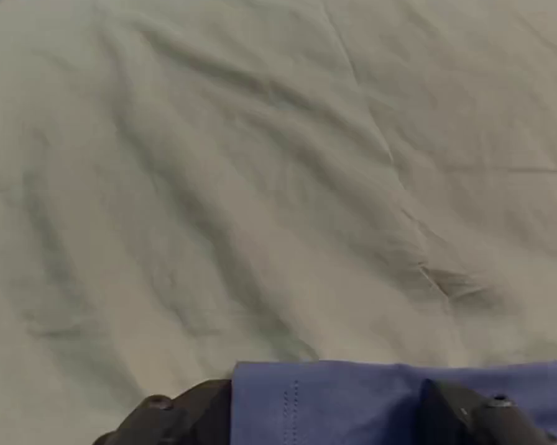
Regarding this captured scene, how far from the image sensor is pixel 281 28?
0.221 metres

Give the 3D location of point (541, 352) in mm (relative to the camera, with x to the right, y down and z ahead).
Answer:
(94, 48, 97)

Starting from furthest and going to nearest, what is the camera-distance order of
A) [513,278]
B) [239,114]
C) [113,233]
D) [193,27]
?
[193,27] > [239,114] > [113,233] > [513,278]

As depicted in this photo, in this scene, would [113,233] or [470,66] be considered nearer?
[113,233]

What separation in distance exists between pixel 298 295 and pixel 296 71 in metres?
0.132

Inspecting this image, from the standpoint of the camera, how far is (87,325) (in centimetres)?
11.4

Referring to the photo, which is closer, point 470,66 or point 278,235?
point 278,235

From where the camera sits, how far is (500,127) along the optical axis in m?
0.157

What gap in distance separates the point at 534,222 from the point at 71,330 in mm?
191

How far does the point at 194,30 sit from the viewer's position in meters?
0.230

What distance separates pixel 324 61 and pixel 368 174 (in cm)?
9.2

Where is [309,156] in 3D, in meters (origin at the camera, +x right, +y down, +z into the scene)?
(0.013, -0.029, 0.150)

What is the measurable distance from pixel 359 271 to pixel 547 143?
0.447ft

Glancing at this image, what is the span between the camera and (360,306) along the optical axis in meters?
0.115

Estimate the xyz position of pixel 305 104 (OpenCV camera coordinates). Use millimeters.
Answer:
(13, -59, 170)

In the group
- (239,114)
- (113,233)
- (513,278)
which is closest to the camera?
(513,278)

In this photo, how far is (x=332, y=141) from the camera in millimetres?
154

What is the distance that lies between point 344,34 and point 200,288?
0.620 feet

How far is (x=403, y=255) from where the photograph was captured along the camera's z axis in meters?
0.121

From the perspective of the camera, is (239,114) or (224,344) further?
(239,114)

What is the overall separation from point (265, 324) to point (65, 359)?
76 mm

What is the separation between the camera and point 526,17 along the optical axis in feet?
0.824

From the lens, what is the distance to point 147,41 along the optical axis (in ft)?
0.745
